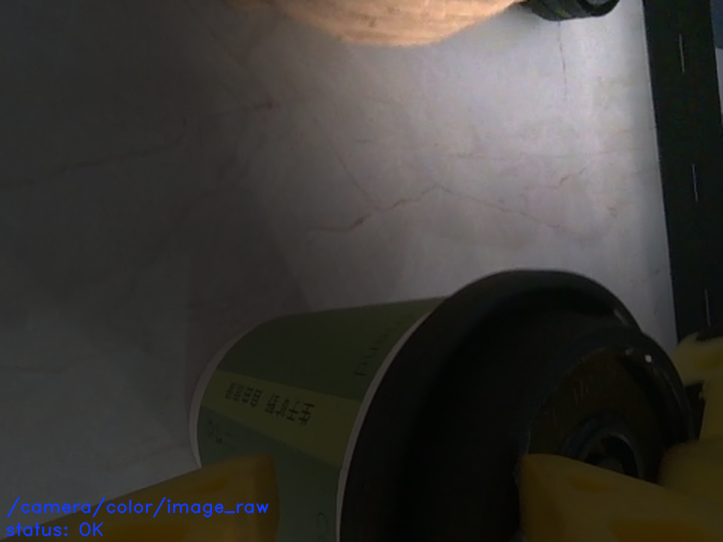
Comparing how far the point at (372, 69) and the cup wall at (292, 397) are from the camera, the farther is the point at (372, 69).
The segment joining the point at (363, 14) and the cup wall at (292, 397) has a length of 9.9cm.
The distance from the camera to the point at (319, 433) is 11.6cm.
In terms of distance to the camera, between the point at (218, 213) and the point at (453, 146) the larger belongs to the point at (453, 146).
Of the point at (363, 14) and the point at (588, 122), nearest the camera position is the point at (363, 14).
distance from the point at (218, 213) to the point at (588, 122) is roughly 22.9cm
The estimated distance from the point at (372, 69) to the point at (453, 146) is 5.1cm.
